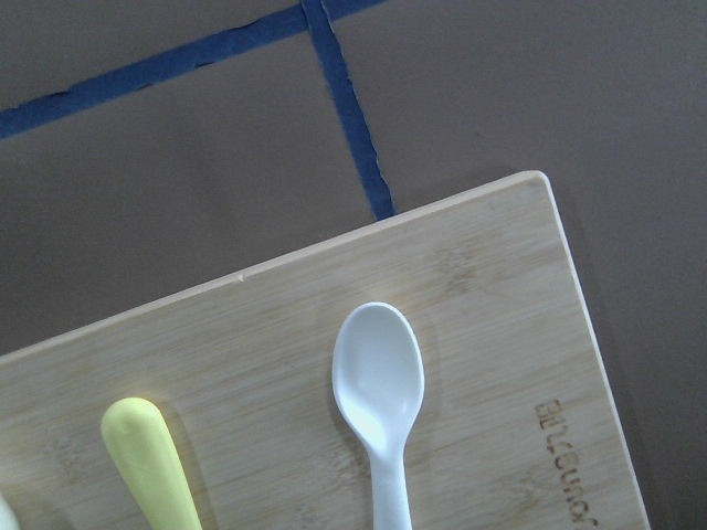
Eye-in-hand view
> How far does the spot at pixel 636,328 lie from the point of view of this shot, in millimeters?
approximately 212 millimeters
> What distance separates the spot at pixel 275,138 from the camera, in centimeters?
approximately 19.9 centimeters
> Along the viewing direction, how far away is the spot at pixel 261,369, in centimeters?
approximately 19.5 centimeters
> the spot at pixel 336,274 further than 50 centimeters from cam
no
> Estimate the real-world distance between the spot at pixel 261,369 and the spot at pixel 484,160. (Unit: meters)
approximately 0.119 meters
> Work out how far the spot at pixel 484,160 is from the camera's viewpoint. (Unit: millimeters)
approximately 203 millimeters
